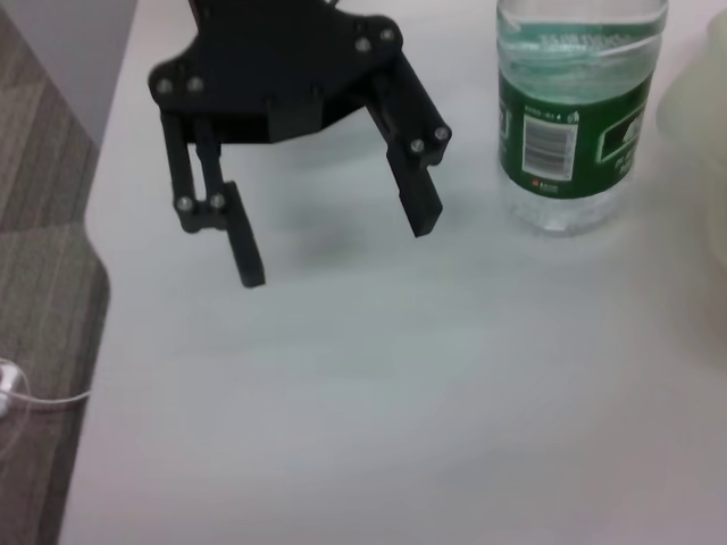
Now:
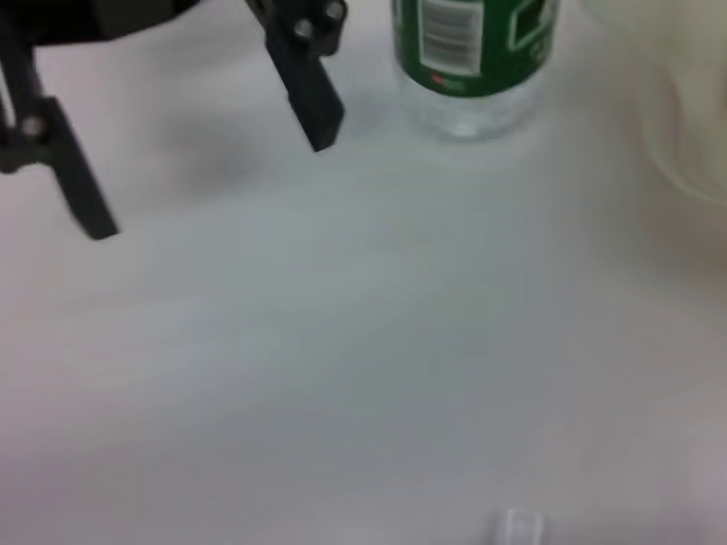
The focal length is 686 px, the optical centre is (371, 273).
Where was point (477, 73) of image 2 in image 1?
[569, 179]
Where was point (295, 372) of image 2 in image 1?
[401, 417]
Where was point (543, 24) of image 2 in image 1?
[626, 143]
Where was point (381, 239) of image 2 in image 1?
[479, 311]
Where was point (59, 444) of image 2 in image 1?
[204, 460]
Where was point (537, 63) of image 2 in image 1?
[621, 173]
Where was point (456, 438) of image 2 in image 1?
[539, 485]
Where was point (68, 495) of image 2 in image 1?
[209, 503]
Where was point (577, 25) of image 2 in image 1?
[658, 144]
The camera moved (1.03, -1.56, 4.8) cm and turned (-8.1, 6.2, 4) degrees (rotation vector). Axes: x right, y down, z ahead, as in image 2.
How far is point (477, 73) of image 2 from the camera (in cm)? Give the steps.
Match in image 1: (569, 179)
Lens distortion: small
Corrected for the turn = (569, 179) rotated by (8.1, -6.2, -4) degrees = (485, 70)
Parallax in x = 485 - 477 = 8 px, too small to triangulate
Depth ≈ 23.4 cm
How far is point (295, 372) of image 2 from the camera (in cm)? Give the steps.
Match in image 1: (401, 417)
Lens distortion: small
Corrected for the turn = (401, 417) rotated by (8.1, -6.2, -4) degrees = (333, 318)
Parallax in y = 318 - 372 = -54 px
Pixels from centre = 318 - 273 = 45 px
Depth = (focal length × move down - pixels from centre × move ahead) / parallax = (686 × (-1.56) - 45 × 4.8) / (-54) = (-1070.16 - 216) / (-54) = -1286.16 / (-54) = 23.8 cm
